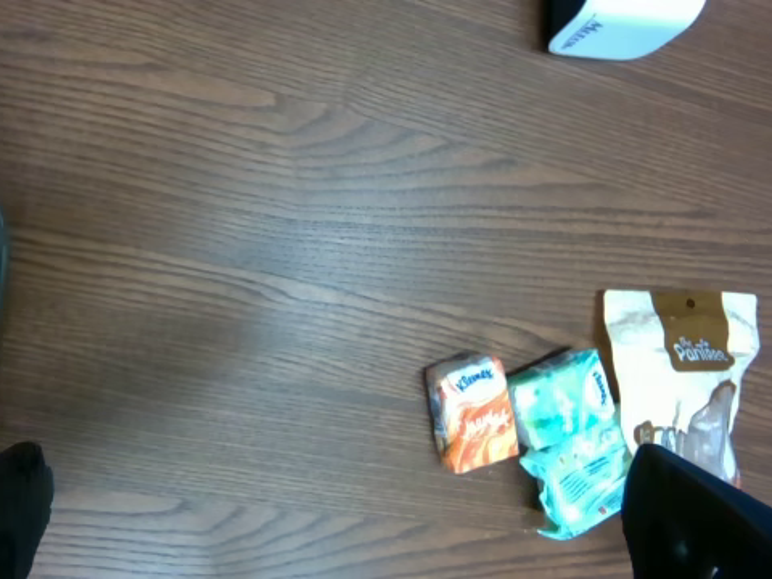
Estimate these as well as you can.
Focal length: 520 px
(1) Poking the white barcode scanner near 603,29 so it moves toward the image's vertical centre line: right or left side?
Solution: right
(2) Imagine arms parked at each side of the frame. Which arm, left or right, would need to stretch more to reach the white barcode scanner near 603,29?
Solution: left
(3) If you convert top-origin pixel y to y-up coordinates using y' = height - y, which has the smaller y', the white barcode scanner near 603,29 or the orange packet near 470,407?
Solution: the orange packet
